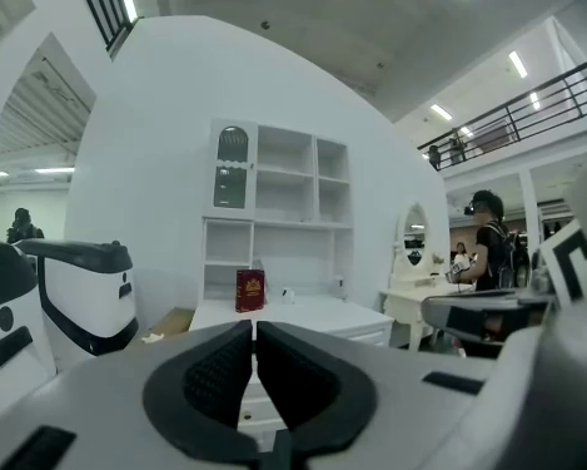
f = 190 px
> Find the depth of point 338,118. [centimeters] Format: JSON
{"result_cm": 168.9}
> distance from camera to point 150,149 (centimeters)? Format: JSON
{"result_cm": 107.7}
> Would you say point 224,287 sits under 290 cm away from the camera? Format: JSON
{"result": true}
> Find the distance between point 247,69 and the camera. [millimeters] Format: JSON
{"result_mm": 1388}
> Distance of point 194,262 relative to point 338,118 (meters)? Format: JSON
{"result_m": 1.821}
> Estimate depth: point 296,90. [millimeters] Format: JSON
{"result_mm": 1547}
